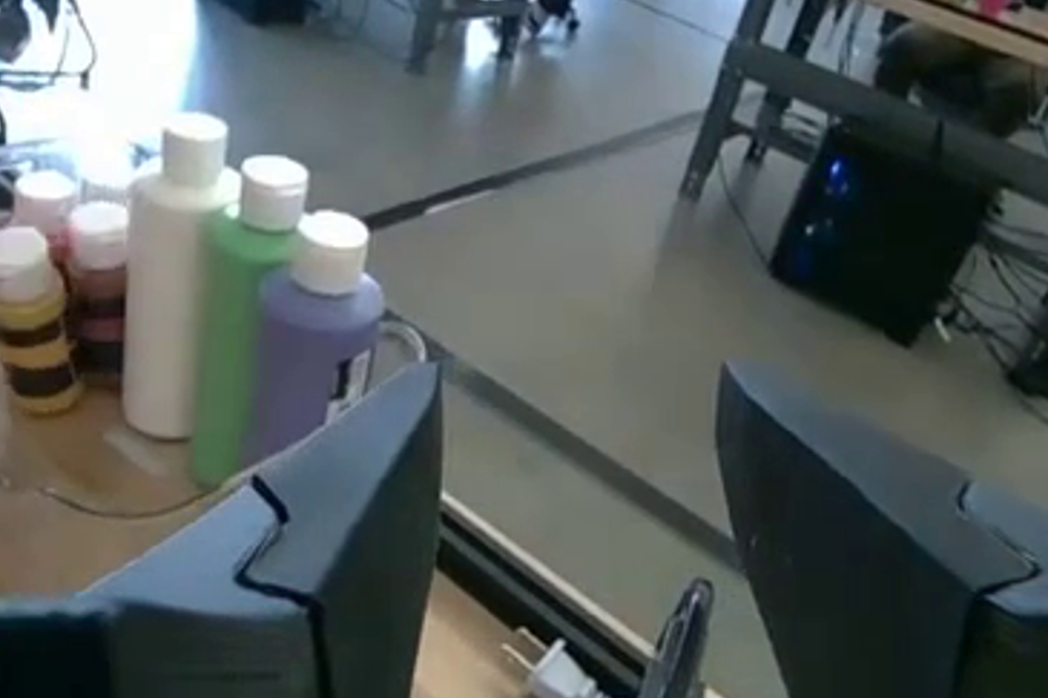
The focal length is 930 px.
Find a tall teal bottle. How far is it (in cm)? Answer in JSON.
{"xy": [251, 228], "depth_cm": 38.6}
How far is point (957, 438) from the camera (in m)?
2.264
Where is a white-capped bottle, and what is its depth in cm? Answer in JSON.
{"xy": [188, 188], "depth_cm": 40.6}
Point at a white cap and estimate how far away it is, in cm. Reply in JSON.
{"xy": [334, 239], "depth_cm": 35.1}
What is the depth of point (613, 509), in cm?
170.8
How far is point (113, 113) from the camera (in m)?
2.530
